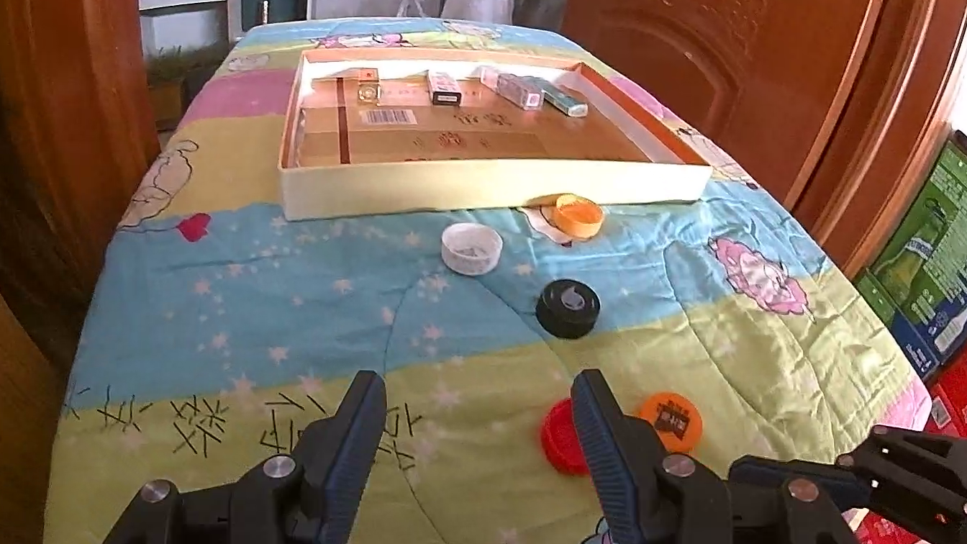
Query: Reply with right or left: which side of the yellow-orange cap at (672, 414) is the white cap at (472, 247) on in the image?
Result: left
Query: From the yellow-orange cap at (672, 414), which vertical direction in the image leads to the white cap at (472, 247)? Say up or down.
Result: up
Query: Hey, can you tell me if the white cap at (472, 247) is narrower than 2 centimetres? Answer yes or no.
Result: no
